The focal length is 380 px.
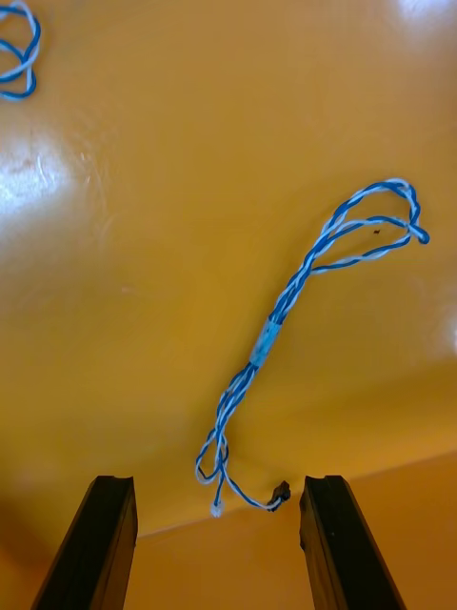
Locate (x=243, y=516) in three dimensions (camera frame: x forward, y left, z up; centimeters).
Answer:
(18.2, -1.1, -10.3)

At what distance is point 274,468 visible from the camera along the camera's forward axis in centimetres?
17.2

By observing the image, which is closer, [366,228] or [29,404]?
[366,228]

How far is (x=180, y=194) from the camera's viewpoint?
4.88 inches

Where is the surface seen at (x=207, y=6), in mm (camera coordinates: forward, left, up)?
(103, 4, 83)

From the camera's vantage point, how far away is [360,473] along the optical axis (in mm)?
171

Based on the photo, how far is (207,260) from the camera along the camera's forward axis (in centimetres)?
13.3

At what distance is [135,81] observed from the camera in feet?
0.365

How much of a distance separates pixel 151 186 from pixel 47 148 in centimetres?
3.5

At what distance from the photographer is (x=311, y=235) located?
0.420 feet

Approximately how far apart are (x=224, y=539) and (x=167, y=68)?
0.636 ft

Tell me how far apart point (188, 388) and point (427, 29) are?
0.142 metres

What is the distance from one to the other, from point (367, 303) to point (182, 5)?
11.0 centimetres

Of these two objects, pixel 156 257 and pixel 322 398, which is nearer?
pixel 156 257

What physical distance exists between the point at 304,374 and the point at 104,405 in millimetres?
85

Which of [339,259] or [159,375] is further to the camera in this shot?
[159,375]

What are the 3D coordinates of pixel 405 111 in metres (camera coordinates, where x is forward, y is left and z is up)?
(0.112, -0.056, 0.058)

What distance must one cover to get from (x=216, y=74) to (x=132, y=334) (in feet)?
0.305

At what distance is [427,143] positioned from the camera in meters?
0.115

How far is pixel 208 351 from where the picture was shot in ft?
0.485

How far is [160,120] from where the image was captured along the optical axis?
0.378 ft
